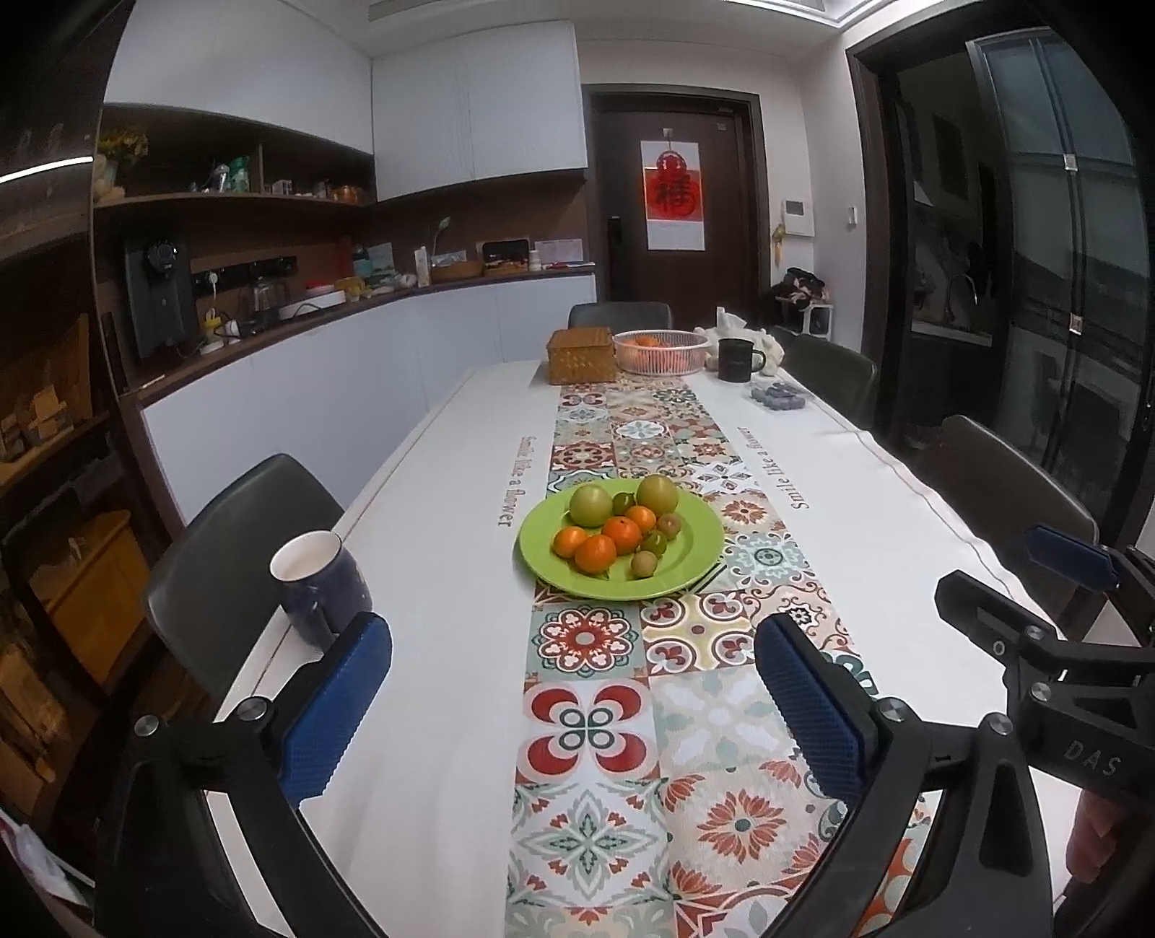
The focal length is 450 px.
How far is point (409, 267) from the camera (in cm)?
206.9
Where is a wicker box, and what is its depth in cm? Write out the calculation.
Position in the image: (579, 353)
Endpoints: (548, 357), (613, 353)
Size in pixels = √((613 − 548)² + (357 − 353)²) = 65 px
Actual size ≈ 15.3 cm
Distance from the camera = focal length × actual size ÷ size in pixels = 450 × 15.3 ÷ 65 = 105.9 cm
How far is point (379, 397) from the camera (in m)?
1.629
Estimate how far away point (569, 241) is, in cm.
200.0
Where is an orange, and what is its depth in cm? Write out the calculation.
Position in the image: (595, 552)
Endpoints: (580, 570), (611, 539)
Size in pixels = √((611 − 580)² + (570 − 539)²) = 44 px
Actual size ≈ 4.2 cm
Distance from the camera = focal length × actual size ÷ size in pixels = 450 × 4.2 ÷ 44 = 43.0 cm
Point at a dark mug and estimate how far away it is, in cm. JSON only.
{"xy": [318, 578], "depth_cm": 33.5}
